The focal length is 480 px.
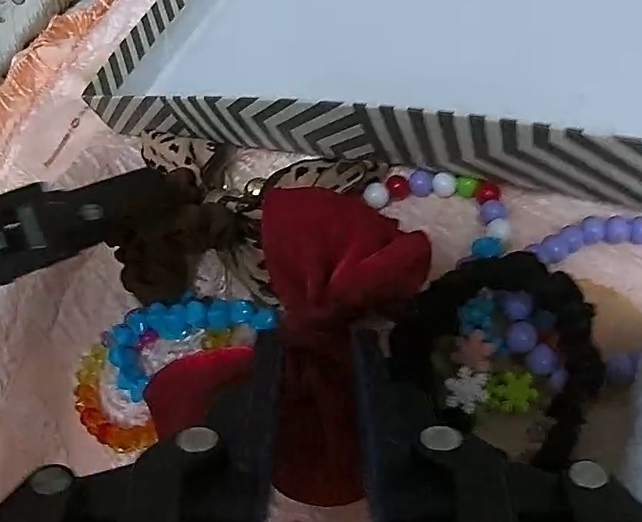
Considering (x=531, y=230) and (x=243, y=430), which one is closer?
(x=243, y=430)

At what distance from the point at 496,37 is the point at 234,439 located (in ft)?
0.679

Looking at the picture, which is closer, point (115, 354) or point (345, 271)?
point (345, 271)

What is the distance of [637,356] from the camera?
0.119m

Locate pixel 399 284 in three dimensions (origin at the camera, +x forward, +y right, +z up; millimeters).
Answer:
(132, 22, -7)

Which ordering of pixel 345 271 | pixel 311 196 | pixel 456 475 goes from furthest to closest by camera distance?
pixel 311 196
pixel 345 271
pixel 456 475

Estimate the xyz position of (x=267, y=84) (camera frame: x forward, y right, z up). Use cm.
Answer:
(24.4, -2.8, 9.4)

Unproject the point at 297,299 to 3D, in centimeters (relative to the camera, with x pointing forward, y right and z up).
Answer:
(13.8, -0.7, -1.1)

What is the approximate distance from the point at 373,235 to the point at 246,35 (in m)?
0.198

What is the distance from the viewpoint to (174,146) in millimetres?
210

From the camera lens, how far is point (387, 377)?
0.323ft

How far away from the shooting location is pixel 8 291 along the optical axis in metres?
0.225

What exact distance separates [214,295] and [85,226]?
2.80 inches

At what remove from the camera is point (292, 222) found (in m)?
0.148

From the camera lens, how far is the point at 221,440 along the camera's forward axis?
0.253ft

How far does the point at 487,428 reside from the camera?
0.413ft

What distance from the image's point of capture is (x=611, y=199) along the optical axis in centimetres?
14.1

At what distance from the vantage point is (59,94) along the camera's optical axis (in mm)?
370

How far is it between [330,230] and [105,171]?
0.558 feet

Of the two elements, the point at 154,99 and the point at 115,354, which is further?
the point at 154,99

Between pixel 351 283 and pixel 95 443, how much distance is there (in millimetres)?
130

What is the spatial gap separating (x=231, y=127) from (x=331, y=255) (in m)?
0.096

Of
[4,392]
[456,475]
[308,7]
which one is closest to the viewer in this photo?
[456,475]
